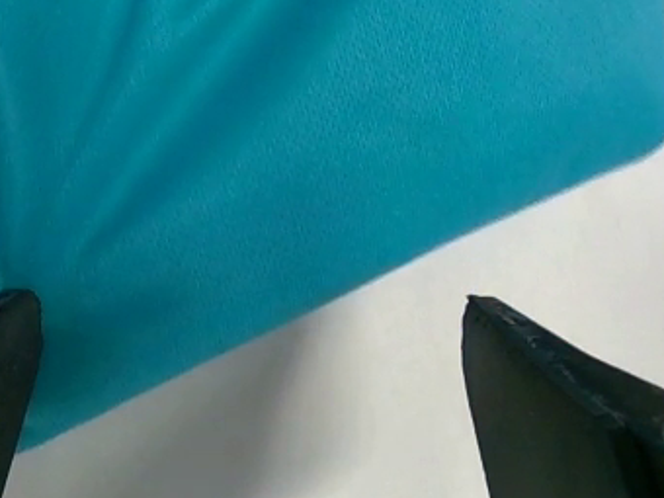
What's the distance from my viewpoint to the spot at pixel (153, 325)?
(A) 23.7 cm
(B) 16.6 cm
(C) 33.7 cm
(B)
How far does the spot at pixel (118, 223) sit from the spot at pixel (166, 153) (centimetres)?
1.8 cm
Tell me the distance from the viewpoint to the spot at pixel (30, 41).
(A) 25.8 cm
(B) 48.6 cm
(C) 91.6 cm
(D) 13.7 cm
(D)
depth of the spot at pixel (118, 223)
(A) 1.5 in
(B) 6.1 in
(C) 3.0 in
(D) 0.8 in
(B)
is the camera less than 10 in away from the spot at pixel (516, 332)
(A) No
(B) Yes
(B)
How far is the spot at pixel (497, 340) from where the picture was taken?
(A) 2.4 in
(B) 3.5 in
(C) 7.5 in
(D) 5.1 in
(D)
